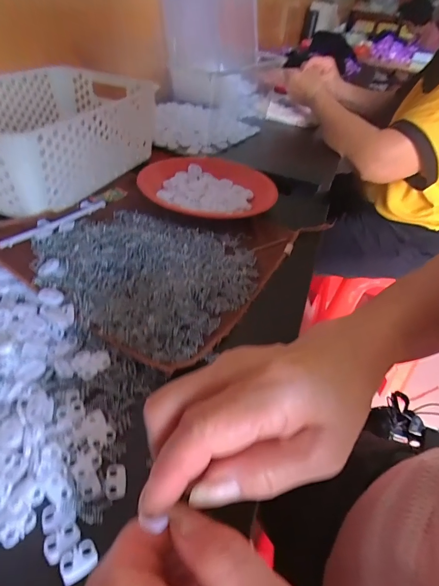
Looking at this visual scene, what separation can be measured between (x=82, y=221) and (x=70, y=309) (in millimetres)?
160

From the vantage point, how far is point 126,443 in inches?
9.59

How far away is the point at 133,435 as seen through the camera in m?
0.249

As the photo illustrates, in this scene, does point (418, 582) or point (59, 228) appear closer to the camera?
point (418, 582)

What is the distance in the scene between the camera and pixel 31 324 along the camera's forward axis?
30.5 cm

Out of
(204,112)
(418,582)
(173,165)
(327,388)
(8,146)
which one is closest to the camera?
(327,388)

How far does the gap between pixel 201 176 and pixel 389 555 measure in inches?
19.97

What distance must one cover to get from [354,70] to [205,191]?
1850 millimetres

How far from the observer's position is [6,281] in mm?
346

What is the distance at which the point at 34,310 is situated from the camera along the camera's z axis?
0.320 meters

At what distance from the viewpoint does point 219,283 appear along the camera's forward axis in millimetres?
371

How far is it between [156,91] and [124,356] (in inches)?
20.36

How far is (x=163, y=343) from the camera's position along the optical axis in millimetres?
304

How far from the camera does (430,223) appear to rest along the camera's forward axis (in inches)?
32.72

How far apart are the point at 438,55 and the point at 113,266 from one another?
1019mm

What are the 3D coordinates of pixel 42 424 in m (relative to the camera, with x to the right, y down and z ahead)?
(-0.122, 0.090, 0.240)

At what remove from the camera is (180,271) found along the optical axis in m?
0.366

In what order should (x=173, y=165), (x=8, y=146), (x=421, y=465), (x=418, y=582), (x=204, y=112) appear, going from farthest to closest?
(x=204, y=112) → (x=173, y=165) → (x=8, y=146) → (x=421, y=465) → (x=418, y=582)

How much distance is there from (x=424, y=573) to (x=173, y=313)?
26.1 centimetres

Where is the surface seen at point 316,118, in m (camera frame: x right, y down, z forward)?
(0.259, -0.467, 0.941)

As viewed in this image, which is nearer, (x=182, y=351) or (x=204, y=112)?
(x=182, y=351)

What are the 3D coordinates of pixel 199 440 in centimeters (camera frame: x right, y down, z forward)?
(-0.8, 6.1, 14.4)

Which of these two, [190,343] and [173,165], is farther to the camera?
[173,165]
